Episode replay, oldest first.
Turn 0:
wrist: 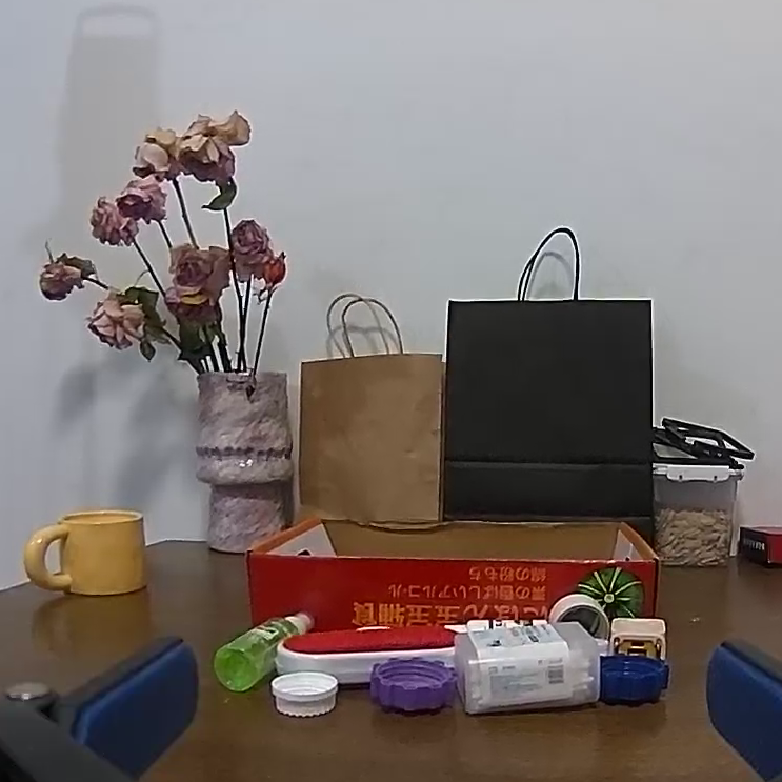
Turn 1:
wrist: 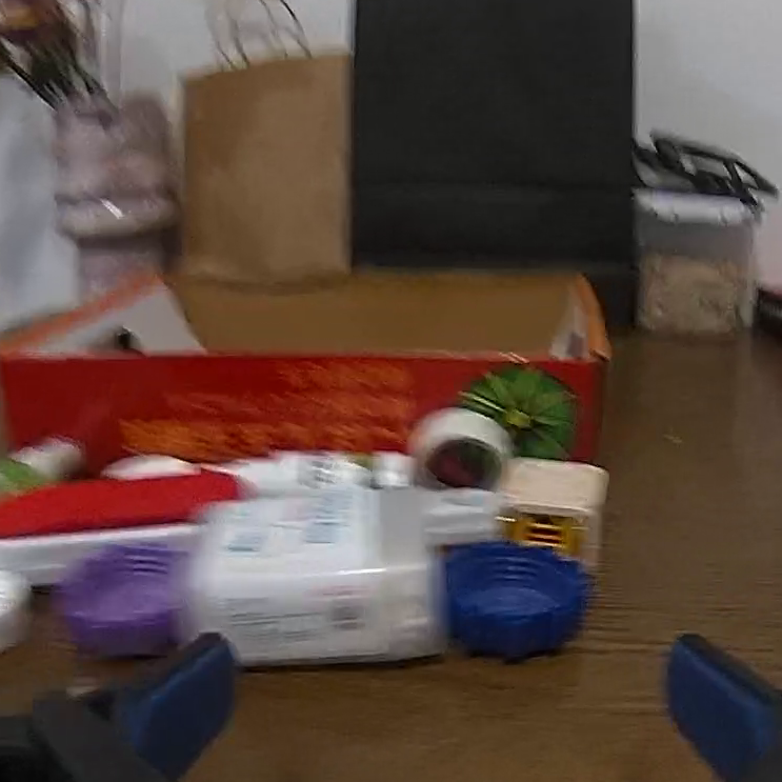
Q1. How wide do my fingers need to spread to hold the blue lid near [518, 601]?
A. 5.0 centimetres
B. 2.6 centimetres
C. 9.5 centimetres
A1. A

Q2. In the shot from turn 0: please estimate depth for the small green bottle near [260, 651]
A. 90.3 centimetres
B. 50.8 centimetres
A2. B

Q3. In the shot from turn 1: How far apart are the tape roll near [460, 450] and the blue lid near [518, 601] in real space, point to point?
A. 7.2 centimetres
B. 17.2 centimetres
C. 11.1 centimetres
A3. C

